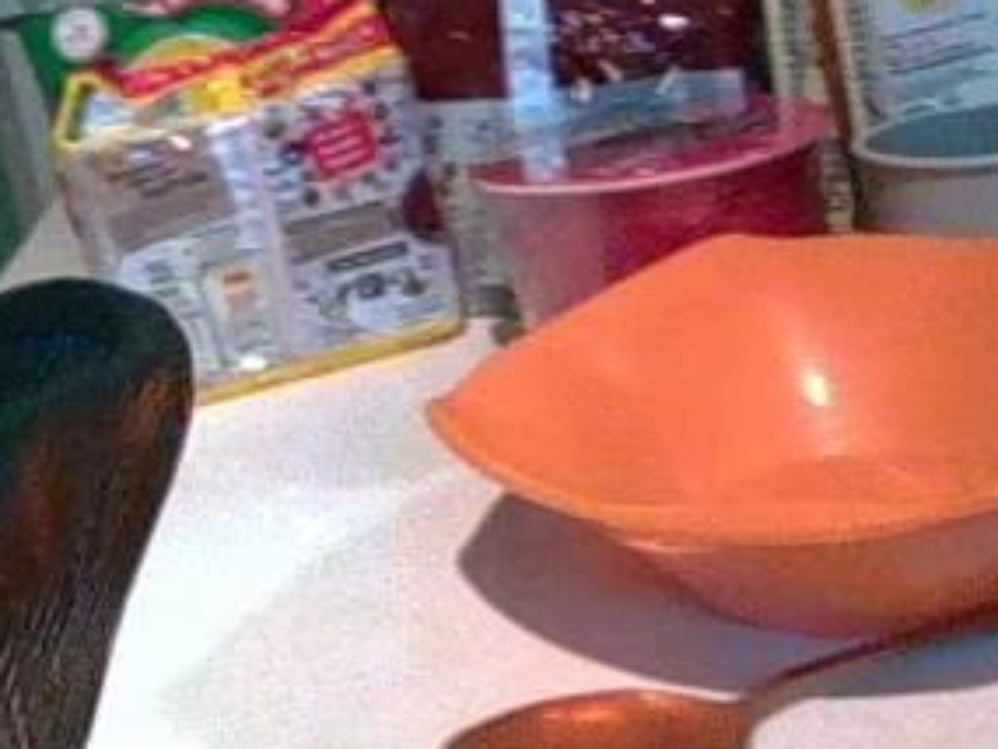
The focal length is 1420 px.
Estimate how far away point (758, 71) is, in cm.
56.6
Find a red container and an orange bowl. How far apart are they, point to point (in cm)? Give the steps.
Red container: at (632, 201), depth: about 46.2 cm
Orange bowl: at (803, 421), depth: about 41.2 cm
Gap across the image: about 8.0 cm
Depth gap = 46.2 - 41.2 = 5.0 cm
Total distance = sqrt(gap across the image^2 + depth gap^2) = sqrt(8.0^2 + 5.0^2) = 9.4 cm
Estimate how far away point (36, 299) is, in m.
0.088
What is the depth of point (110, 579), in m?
0.087
